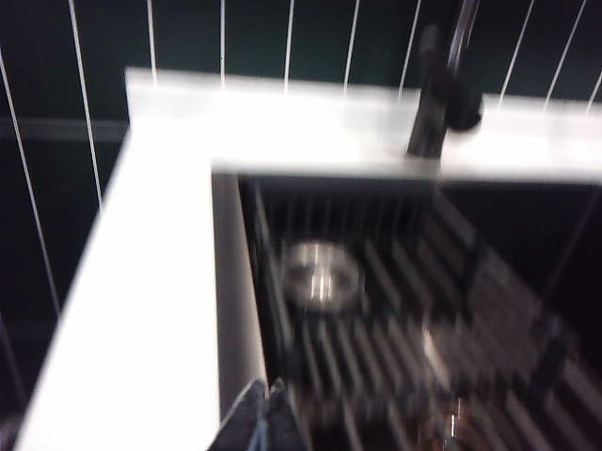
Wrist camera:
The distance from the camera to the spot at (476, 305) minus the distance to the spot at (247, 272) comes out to 9.7 centimeters.
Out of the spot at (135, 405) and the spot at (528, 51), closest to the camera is the spot at (135, 405).
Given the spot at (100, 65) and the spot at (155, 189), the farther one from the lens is the spot at (100, 65).
